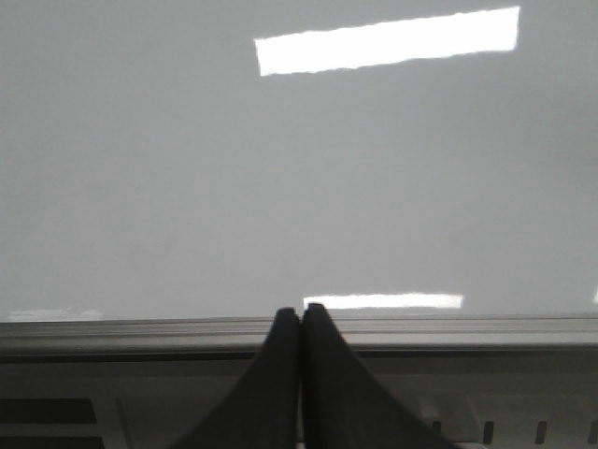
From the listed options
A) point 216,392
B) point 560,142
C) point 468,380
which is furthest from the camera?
point 216,392

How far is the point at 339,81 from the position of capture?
0.319m

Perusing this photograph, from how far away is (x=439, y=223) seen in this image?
0.299 meters

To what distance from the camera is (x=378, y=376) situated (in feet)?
1.052

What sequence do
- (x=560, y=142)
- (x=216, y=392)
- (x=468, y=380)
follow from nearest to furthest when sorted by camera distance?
(x=560, y=142) → (x=468, y=380) → (x=216, y=392)

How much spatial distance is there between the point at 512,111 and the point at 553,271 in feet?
0.349

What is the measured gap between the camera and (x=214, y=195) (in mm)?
316

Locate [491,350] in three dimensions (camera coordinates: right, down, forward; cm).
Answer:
(11.5, 8.2, 28.0)

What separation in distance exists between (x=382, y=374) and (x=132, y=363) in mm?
172

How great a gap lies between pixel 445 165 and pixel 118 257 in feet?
0.754

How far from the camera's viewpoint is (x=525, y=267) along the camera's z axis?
0.291 m

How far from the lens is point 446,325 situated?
0.941 ft

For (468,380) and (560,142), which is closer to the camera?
(560,142)

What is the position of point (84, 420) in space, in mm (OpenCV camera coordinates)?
(-179, 168, 378)

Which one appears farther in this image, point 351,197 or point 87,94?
point 87,94

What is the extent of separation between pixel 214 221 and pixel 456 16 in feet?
0.711

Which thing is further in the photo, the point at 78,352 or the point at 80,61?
the point at 80,61

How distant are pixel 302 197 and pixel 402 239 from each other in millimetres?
72

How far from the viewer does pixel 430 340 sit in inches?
11.12

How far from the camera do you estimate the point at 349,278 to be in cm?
29.9

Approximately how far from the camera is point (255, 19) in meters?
0.331

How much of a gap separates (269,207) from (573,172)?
19.8 cm

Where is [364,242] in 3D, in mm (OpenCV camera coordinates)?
(41, 18, 302)
